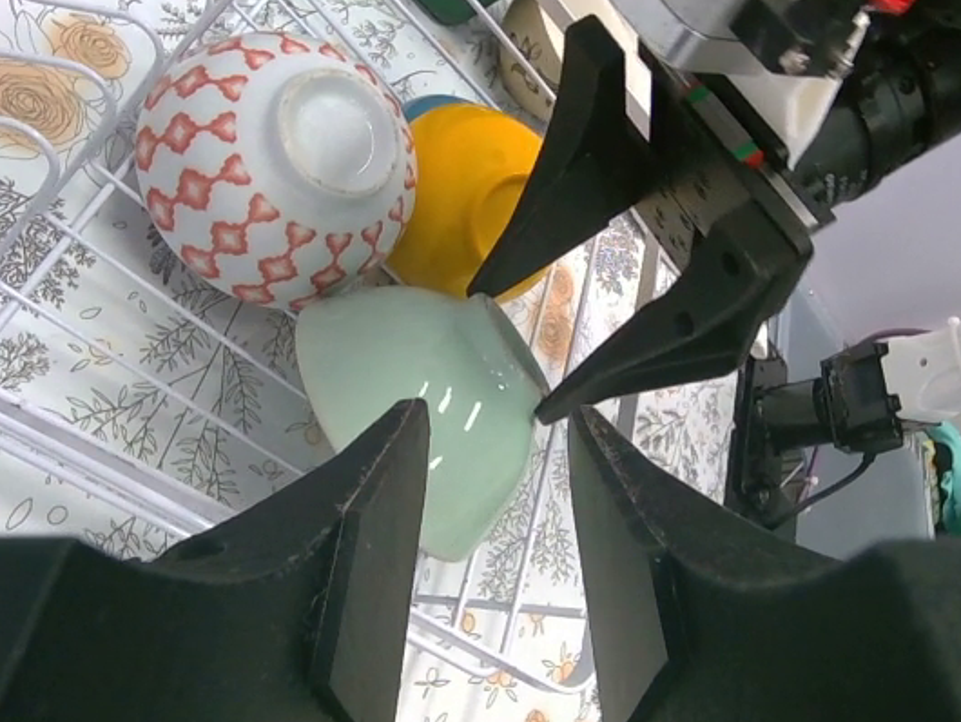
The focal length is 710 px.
the pale mint bowl at (378, 347) forward distance from tips along the gripper's axis: 73 mm
the yellow bowl at (474, 151) forward distance from tips along the gripper's axis: 203 mm
the yellow bowl at (474, 151) lateral displacement from the fingertips: 14 mm to the left
